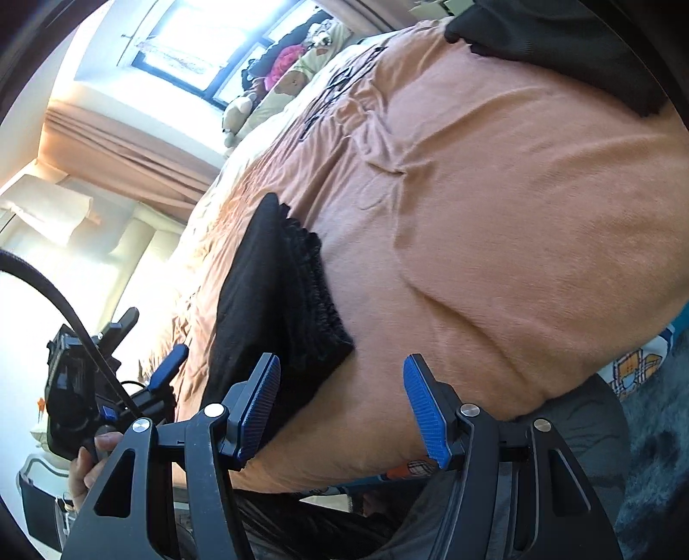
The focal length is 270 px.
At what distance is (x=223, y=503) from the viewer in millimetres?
43

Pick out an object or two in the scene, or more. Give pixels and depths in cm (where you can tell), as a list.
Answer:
- pants [276,310]
- gathered waistband [315,301]: 25.7 cm

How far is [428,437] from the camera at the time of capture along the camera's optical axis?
8.2 centimetres

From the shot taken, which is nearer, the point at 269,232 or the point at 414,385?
the point at 414,385

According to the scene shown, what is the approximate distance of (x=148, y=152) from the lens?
1.289m

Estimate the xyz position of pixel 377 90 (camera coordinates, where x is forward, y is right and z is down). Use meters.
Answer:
(0.429, 0.068, -0.400)

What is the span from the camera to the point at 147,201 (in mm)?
1436

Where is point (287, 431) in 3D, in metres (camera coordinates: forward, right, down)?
(0.261, -0.059, 0.148)

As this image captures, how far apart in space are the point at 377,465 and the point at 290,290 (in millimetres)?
185

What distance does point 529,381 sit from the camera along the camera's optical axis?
5.32 inches

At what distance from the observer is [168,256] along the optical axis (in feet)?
4.541

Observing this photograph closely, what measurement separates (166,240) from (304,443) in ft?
5.328

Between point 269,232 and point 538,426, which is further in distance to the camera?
point 269,232

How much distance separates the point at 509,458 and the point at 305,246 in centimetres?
29.9

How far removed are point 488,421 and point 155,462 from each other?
10.3 centimetres

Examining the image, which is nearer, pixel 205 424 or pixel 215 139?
pixel 205 424

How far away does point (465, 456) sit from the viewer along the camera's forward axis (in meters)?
0.061

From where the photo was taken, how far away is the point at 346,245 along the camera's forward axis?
311mm
